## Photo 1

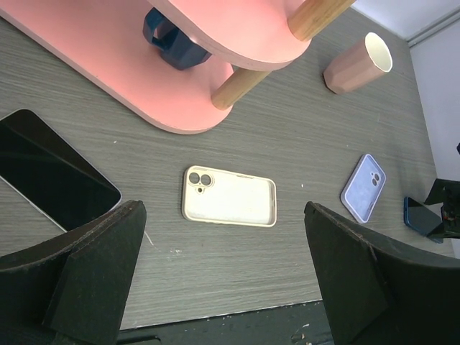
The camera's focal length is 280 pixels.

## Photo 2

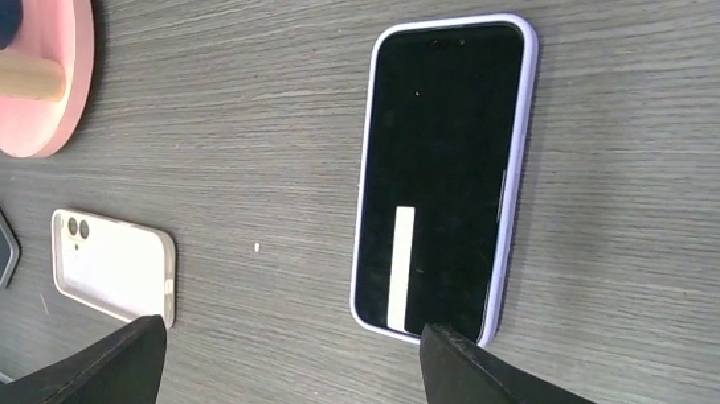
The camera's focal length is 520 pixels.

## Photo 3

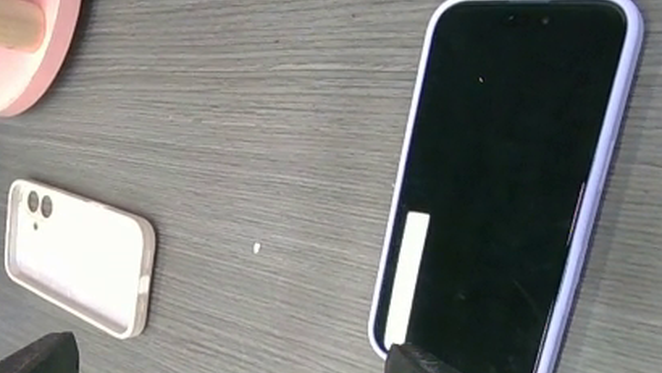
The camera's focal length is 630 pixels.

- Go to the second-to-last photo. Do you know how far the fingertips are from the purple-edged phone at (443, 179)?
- 126 millimetres.
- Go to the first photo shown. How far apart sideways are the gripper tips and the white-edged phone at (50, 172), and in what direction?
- Left 192 millimetres.
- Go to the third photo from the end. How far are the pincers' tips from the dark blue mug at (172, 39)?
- 262 millimetres.
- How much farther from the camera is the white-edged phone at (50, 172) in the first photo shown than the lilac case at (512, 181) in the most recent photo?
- 72 millimetres.
